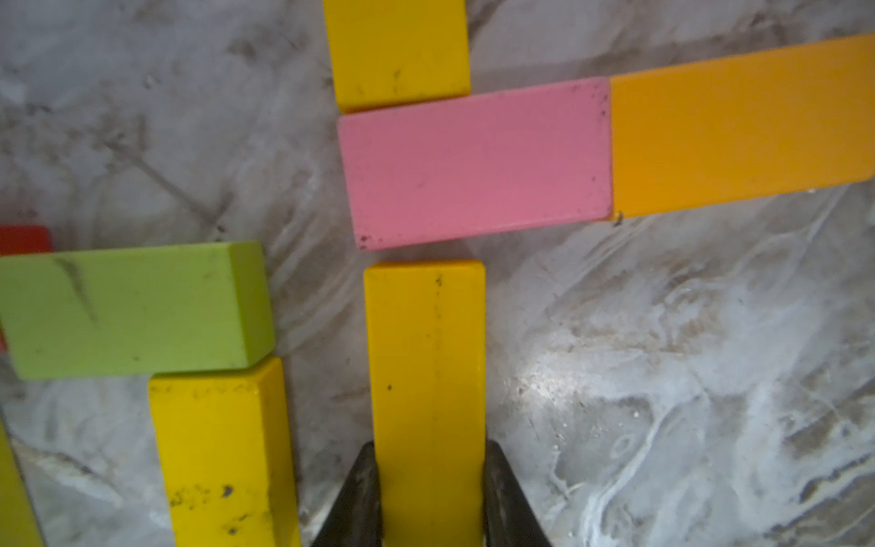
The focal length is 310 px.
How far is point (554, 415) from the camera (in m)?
0.10
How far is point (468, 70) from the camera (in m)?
0.07
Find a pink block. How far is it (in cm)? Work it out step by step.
Pixel: (493, 162)
Endpoints: (346, 185), (610, 146)
Apparent size = √((610 − 346)² + (185 − 146)²) = 267 px
Real size ≈ 5.9 cm
Depth = focal length × real size / apparent size = 310 × 5.9 / 267 = 6.9 cm
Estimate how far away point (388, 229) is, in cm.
7.0
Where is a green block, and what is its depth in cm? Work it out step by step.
Pixel: (147, 310)
Endpoints: (132, 249), (140, 374)
Apparent size = √((140 − 132)² + (374 − 249)²) = 125 px
Real size ≈ 3.0 cm
Depth = focal length × real size / apparent size = 310 × 3.0 / 125 = 7.4 cm
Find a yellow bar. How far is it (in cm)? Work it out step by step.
Pixel: (424, 299)
Endpoints: (372, 403), (484, 403)
Apparent size = 484 − 372 = 112 px
Real size ≈ 2.8 cm
Depth = focal length × real size / apparent size = 310 × 2.8 / 112 = 7.8 cm
